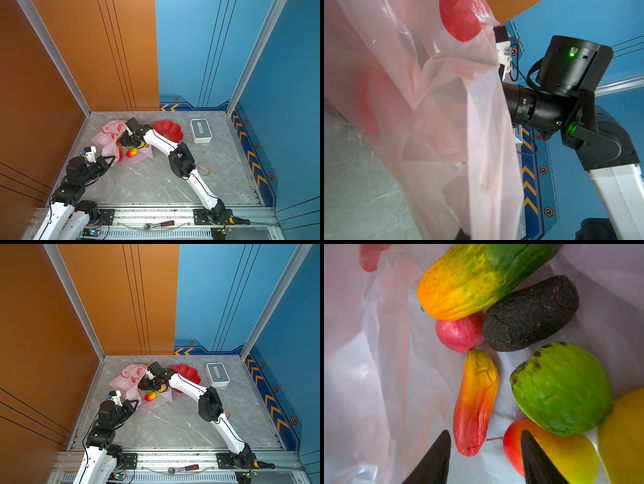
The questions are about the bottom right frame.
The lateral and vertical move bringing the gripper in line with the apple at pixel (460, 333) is three centimetres left and five centimetres up.
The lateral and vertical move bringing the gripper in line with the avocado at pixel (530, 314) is four centimetres right and seven centimetres up.
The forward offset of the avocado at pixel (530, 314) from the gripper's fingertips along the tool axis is five centimetres.
